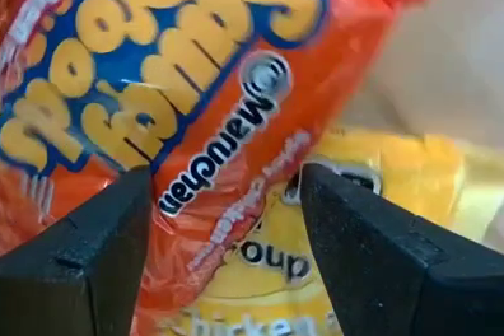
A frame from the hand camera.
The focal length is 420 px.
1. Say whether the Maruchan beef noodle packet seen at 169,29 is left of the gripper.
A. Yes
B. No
A.
